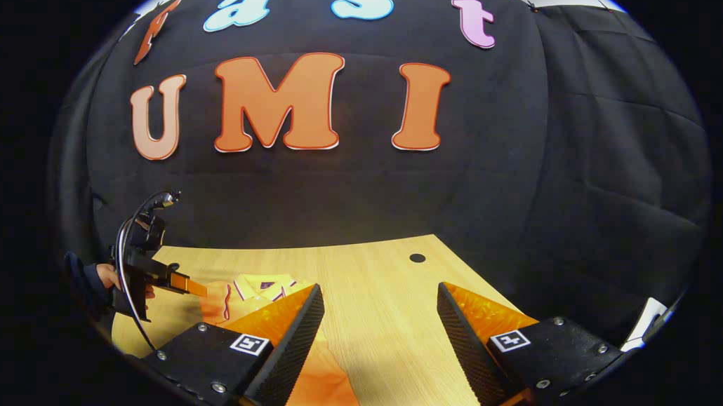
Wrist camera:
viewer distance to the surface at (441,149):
65.8 centimeters
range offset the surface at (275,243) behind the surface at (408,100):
15.7 centimeters
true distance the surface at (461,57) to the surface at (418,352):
88.4 centimeters
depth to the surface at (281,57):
45.6 centimeters
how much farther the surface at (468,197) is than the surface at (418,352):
43.9 centimeters
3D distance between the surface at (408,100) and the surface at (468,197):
45.0 centimeters
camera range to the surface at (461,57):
51.6 centimeters
